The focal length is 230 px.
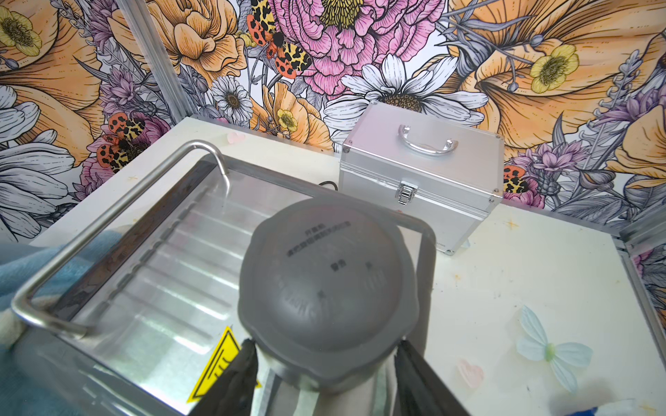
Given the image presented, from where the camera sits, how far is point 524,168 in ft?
1.684

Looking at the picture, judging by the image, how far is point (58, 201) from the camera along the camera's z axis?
0.522 meters

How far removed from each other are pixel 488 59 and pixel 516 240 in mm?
334

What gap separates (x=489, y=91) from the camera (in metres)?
0.441

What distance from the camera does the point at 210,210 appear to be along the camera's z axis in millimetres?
172

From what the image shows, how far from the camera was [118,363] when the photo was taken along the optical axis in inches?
4.58

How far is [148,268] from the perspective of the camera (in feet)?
0.481

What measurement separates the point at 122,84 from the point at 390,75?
63.1 centimetres

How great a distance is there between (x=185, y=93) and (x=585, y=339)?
1.041m

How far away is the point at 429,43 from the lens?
16.63 inches

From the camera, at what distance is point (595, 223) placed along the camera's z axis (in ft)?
1.769

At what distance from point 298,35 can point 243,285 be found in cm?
53.9

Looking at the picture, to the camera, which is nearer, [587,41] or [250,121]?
[587,41]

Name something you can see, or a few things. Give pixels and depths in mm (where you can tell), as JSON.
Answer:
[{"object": "steel rail", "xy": [105, 220]}, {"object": "grey dome cap", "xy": [323, 287], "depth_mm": 88}]

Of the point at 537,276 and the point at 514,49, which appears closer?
the point at 514,49

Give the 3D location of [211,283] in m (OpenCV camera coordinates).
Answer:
(-0.071, 0.038, 0.142)

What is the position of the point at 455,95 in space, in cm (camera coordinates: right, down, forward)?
(25.7, -22.8, 46.5)

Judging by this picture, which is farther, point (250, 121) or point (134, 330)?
point (250, 121)
